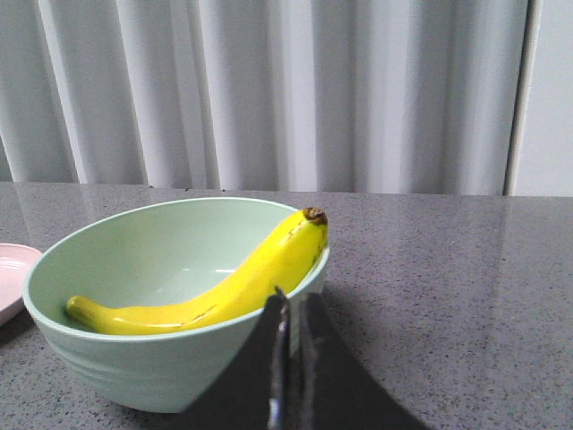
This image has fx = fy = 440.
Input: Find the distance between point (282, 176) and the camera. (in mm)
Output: Looks like 724mm.
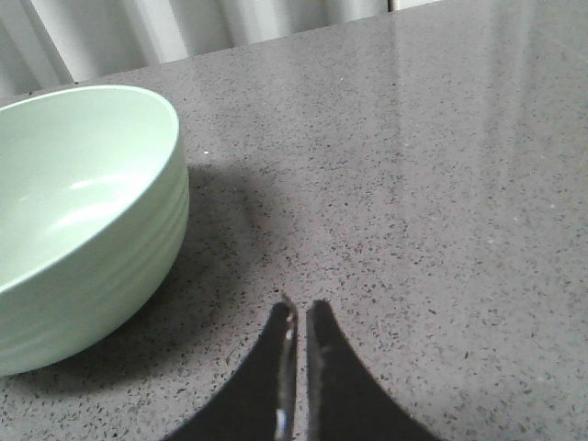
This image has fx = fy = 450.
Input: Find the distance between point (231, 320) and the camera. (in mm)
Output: Looks like 258mm.
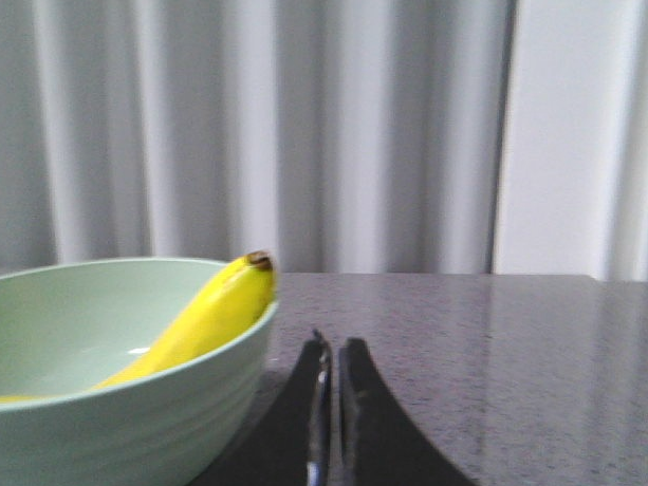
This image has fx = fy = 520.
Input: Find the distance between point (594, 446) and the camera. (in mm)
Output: Looks like 307mm.
